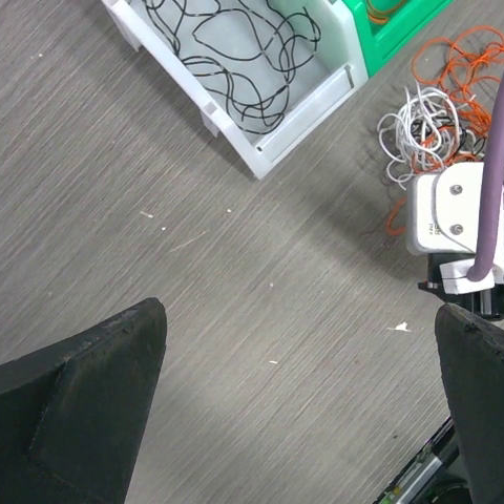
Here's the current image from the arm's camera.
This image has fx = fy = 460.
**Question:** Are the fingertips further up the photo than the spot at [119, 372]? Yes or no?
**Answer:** yes

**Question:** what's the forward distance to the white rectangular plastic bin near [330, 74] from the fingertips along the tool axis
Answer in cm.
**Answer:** approx. 24.8 cm

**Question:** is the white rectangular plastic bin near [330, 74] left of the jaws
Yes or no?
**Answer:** no

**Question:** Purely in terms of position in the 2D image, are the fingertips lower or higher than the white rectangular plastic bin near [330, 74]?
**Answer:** lower

